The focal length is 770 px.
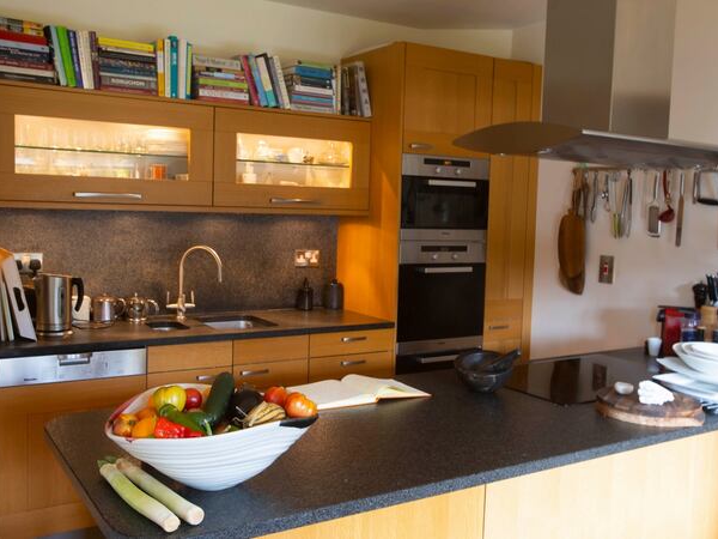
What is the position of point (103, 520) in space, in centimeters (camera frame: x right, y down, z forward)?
(-48, 47, 145)

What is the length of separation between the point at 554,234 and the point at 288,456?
9.83ft

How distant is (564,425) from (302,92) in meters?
2.38

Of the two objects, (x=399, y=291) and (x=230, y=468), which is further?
(x=399, y=291)

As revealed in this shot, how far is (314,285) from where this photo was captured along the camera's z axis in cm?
447

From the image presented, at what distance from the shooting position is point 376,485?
1.66 meters

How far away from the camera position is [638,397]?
7.58ft

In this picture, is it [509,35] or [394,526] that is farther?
[509,35]

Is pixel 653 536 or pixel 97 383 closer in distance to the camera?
pixel 653 536

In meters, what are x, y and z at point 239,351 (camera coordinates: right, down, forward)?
(-0.55, 0.38, 3.54)

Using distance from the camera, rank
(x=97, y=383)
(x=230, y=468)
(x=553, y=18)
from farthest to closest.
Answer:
(x=97, y=383)
(x=553, y=18)
(x=230, y=468)

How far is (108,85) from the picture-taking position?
3422mm

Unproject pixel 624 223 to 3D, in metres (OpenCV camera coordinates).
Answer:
(1.36, -0.24, 3.93)

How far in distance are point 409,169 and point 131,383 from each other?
1.78m

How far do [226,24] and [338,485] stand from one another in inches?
118

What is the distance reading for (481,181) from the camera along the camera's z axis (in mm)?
4348

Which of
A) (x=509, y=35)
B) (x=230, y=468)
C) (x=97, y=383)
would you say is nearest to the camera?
(x=230, y=468)

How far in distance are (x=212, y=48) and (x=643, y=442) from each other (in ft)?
9.55

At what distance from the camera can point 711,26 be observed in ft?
11.4

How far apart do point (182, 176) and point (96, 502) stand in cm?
235

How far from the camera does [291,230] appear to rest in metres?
4.35

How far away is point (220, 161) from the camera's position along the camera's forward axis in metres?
3.72

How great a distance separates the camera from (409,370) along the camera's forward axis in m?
4.14
